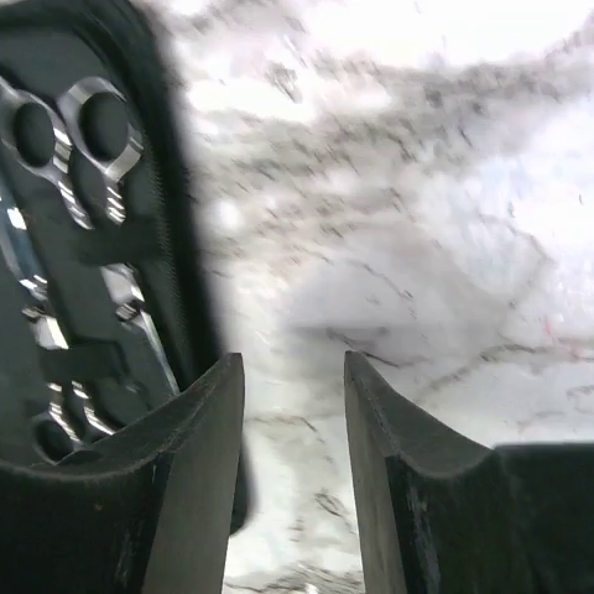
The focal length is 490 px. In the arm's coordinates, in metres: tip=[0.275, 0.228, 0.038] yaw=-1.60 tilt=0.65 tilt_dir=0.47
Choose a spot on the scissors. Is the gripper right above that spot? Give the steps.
Scissors: pixel (66, 118)
Where the gripper would land: (315, 339)
Gap right in the image ≈ -0.080 m
Gap up in the image ≈ 0.073 m
Image right, in the arm's axes = (cos(yaw), sin(yaw)) = (cos(-1.60), sin(-1.60)) = (-0.029, -1.000)
Image up, in the arm's axes = (-sin(yaw), cos(yaw)) = (1.000, -0.029)
Move = gap right · image right + gap up · image up = -0.080 · (-0.029, -1.000) + 0.073 · (1.000, -0.029) = (0.075, 0.078) m
New position = tip + move = (0.275, 0.228) + (0.075, 0.078) = (0.350, 0.306) m
Distance to move = √(0.075² + 0.078²) = 0.108 m
Lined up (within 0.02 m)? 0.108 ≥ 0.02, so no
